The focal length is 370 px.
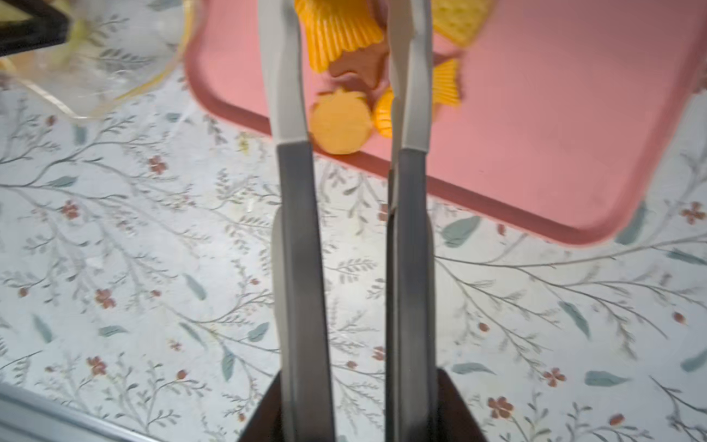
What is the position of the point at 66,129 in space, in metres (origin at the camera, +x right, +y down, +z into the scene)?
(-0.220, -0.067, 0.285)

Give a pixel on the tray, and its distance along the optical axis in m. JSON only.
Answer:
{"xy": [597, 30], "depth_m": 0.206}

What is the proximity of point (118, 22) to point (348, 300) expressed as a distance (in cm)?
25.0

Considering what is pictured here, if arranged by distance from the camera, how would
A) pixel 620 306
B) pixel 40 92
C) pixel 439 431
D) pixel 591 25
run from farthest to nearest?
1. pixel 40 92
2. pixel 620 306
3. pixel 591 25
4. pixel 439 431

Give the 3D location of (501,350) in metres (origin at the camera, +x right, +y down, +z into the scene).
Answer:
(0.110, 0.087, 0.276)

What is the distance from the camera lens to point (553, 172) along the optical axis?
233 millimetres

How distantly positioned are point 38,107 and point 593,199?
16.01 inches

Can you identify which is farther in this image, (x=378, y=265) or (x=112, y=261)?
(x=112, y=261)

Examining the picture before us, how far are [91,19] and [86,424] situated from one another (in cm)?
33.0

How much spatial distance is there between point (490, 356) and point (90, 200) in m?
0.329

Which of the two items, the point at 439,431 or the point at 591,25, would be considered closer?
the point at 439,431

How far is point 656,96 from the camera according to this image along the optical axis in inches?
8.26

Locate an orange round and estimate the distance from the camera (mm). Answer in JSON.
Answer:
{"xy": [340, 120], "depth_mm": 232}

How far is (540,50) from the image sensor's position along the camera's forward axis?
0.214 metres

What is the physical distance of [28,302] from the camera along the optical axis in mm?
336

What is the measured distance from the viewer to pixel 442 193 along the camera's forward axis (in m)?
0.240

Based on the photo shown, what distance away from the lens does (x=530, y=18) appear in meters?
0.210

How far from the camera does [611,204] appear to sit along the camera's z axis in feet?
0.759

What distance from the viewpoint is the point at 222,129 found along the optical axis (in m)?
0.265
